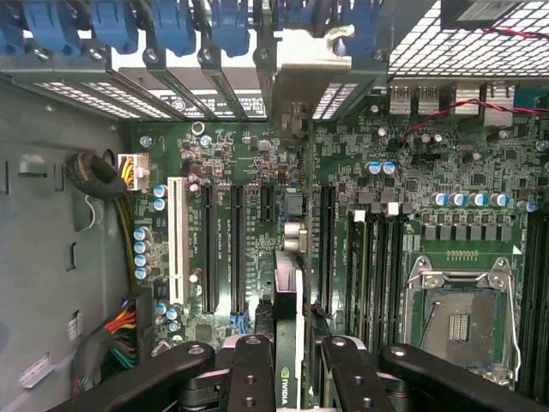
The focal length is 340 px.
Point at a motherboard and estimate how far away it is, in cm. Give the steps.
Pixel: (407, 232)
Endpoints: (137, 231), (526, 251)
Apparent span = √((526 − 137)² + (251 − 231)²) = 390 px
Actual span ≈ 27.1 cm
Depth = focal length × actual span / apparent span = 340 × 27.1 / 390 = 23.6 cm
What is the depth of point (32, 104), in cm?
15.0
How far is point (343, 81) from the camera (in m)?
0.134
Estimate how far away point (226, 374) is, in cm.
9.6
